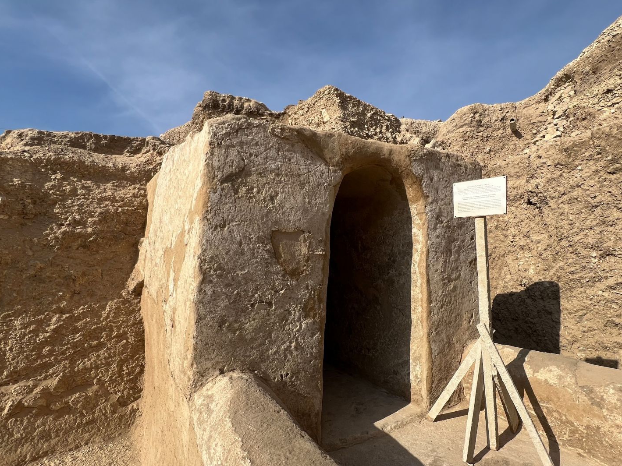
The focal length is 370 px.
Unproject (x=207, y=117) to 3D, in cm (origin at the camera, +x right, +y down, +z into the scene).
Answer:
(-128, -143, 479)

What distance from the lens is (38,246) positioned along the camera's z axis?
2881 millimetres

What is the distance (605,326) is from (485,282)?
1.73 m

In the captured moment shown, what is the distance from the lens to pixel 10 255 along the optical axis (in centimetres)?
278

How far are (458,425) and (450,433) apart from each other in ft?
0.46

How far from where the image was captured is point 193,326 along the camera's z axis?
1.95 m

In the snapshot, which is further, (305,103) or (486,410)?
(305,103)

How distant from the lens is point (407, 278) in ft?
9.77

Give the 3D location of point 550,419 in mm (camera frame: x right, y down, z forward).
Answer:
(1658, 1290, 2404)

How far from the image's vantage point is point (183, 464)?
192 cm

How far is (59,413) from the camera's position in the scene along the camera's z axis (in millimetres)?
2724

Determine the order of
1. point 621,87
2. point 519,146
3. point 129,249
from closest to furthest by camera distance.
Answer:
point 129,249, point 621,87, point 519,146

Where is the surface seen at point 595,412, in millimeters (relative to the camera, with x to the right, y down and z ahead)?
(1788, 1130, 2165)

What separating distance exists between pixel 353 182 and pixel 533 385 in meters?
2.12

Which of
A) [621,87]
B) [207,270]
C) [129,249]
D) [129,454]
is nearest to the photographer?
[207,270]

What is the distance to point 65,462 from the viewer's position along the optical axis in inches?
102

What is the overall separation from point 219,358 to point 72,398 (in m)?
1.57

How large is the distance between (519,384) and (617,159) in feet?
7.65

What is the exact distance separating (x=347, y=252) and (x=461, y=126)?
11.9 ft

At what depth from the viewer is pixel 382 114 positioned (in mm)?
3974

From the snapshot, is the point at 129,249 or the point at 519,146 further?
the point at 519,146

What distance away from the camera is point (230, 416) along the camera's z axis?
162cm
